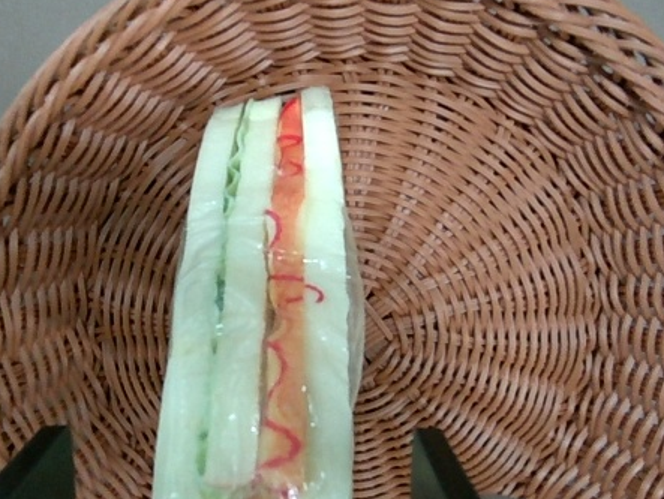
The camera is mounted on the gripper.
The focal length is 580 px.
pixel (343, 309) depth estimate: 16.7 centimetres
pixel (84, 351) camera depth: 24.5 centimetres
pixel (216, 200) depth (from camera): 18.9 centimetres
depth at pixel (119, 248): 24.0 centimetres
